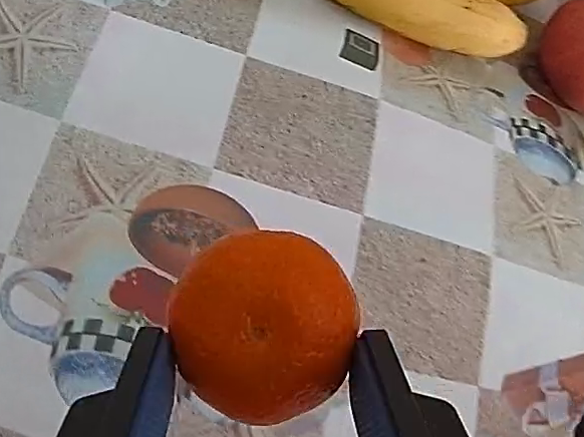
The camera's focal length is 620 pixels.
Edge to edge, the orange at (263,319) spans 37 mm.
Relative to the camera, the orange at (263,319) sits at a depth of 108 mm.
